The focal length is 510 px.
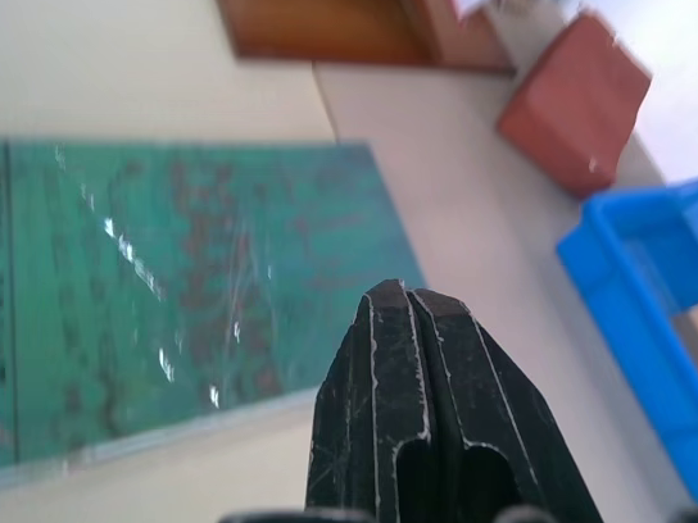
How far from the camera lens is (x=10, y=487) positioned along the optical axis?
0.219 meters

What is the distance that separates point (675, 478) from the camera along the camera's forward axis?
36.3 cm

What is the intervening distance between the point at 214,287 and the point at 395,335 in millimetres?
209

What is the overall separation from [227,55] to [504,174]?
25.0cm

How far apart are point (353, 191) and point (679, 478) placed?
31.7 centimetres

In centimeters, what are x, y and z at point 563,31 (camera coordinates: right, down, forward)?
(24.5, -26.3, 55.7)

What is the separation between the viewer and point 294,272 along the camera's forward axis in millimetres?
292

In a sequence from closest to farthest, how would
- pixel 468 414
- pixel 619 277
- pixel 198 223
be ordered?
1. pixel 468 414
2. pixel 198 223
3. pixel 619 277

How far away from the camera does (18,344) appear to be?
22.0 cm

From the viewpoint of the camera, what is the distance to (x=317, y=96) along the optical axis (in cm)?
39.4

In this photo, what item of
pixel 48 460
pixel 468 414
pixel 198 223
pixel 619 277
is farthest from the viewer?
pixel 619 277

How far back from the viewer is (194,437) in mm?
254

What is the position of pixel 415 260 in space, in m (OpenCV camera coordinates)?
(0.043, -0.001, 0.330)

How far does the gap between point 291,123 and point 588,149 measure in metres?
0.272

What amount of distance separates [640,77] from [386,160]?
0.381 m

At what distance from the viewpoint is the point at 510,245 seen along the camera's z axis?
1.331 ft

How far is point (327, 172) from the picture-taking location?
0.340 m

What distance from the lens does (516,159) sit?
0.460 meters

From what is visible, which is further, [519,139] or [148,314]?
[519,139]

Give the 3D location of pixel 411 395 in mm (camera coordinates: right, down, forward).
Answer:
(8, 17, 63)

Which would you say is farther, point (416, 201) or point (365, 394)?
point (416, 201)

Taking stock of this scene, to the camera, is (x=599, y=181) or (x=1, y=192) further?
(x=599, y=181)

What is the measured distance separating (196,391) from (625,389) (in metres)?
0.320
